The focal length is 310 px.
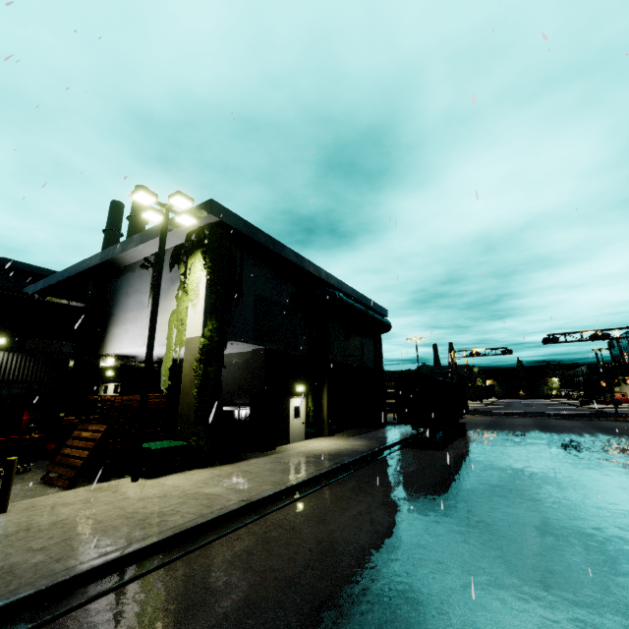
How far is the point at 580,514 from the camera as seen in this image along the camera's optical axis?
7.60 m

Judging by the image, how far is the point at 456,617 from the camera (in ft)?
13.7

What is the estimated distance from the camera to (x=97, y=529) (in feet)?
21.1

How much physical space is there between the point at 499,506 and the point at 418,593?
192 inches

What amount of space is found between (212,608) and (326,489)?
5841 millimetres

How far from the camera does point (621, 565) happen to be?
536 cm

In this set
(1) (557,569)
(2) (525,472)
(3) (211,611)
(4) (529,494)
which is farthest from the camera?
(2) (525,472)

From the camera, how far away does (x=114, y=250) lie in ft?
55.9

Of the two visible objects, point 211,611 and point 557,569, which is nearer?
point 211,611

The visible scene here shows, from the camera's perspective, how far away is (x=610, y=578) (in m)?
5.00

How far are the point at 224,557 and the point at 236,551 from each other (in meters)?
0.27

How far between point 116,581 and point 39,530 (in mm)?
2886

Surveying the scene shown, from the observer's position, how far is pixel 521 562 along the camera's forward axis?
5.49m

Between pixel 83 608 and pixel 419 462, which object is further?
pixel 419 462

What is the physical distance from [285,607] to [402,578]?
1.95m

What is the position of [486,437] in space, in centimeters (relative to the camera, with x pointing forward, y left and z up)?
(2056, -1128, -806)

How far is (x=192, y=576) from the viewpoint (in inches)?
204

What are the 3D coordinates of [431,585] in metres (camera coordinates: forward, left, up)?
(4.87, -1.82, -4.19)

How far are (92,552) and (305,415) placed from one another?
13.8 meters

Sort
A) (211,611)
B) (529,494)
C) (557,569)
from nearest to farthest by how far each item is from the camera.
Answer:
(211,611), (557,569), (529,494)

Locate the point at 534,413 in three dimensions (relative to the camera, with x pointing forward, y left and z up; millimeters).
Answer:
(38812, -27108, -12190)

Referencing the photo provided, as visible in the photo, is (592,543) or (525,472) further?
(525,472)

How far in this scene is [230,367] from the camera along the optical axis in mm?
17594
